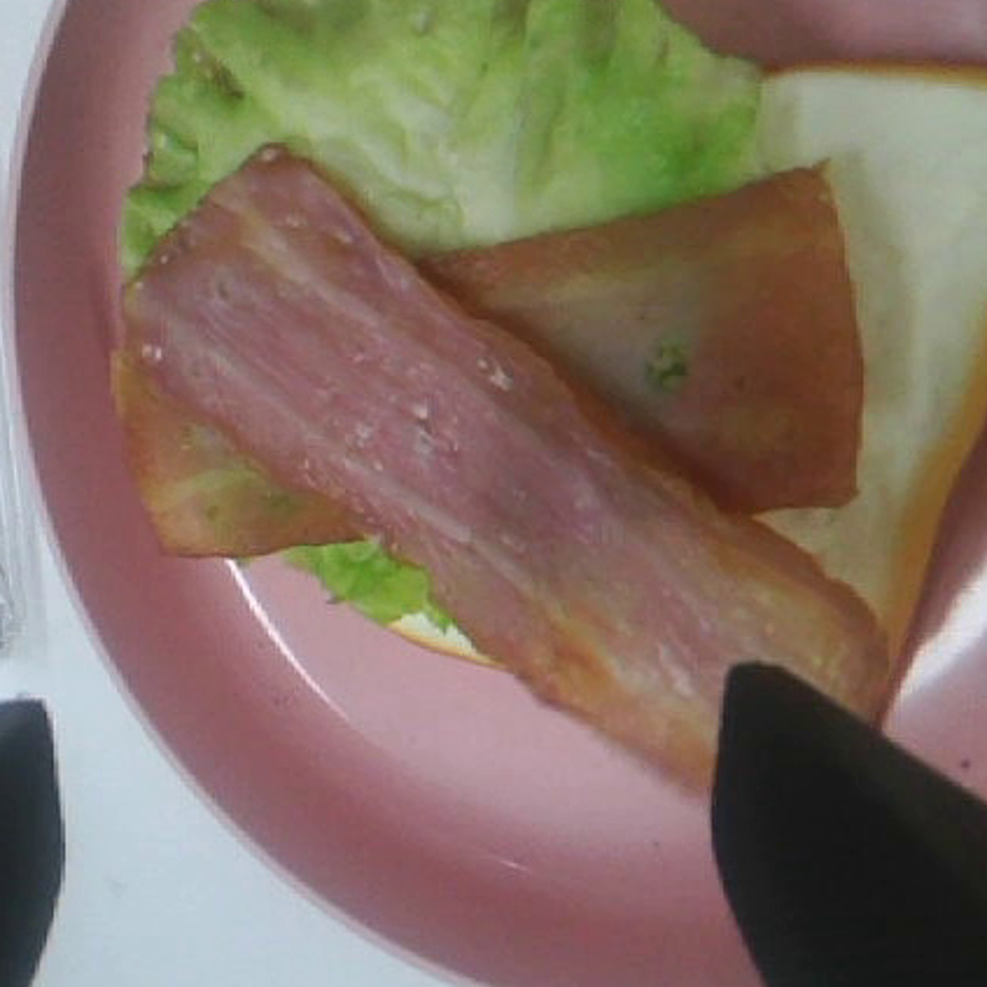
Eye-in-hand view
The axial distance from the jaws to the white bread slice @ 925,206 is 4 centimetres.
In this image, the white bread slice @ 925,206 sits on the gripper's right.
